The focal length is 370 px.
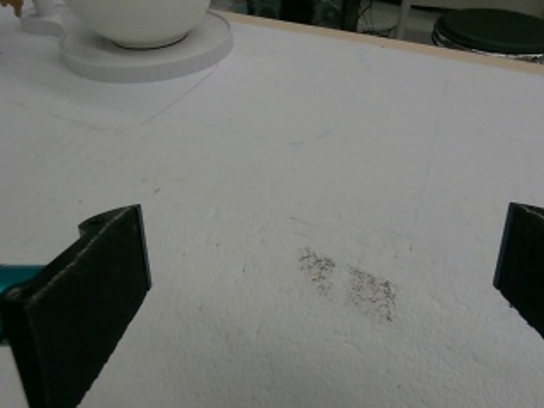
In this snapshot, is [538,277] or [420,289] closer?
[538,277]

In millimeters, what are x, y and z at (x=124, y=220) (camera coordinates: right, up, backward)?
(-32, -4, -82)

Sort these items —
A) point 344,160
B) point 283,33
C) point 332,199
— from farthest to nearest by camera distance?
point 283,33 > point 344,160 > point 332,199

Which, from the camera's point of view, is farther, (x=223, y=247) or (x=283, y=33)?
(x=283, y=33)

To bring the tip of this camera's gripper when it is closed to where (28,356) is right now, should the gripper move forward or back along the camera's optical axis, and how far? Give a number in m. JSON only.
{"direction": "back", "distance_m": 0.056}

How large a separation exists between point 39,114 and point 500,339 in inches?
13.15

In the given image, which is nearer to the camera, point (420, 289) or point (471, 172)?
point (420, 289)

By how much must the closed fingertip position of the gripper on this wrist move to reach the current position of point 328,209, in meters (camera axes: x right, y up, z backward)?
(0.021, 0.005, -0.099)

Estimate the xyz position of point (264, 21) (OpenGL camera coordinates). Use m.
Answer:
(-0.009, 0.235, -0.473)

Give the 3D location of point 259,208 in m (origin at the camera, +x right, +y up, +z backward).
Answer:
(-0.007, -0.002, -0.213)

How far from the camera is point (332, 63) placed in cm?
35.1

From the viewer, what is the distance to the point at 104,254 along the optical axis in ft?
0.242

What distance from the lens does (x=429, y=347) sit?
15.3 centimetres

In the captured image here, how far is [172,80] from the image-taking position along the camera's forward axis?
328 millimetres

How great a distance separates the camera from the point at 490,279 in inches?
6.95

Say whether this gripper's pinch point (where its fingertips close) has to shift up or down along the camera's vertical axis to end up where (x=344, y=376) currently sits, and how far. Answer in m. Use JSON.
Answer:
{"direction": "down", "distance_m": 0.060}

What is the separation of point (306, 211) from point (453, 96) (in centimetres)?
19.0

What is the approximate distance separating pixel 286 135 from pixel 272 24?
272 millimetres

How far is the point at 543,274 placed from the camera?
0.078 metres

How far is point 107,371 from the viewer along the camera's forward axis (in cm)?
14.8

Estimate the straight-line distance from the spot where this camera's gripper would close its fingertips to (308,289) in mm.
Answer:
70

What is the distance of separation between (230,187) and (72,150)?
118mm

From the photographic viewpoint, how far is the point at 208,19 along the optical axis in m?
0.398

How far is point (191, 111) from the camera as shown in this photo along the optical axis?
29.0cm

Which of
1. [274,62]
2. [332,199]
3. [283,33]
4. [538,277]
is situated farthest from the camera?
[283,33]

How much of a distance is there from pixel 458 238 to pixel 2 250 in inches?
9.44

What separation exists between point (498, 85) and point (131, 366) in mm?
352
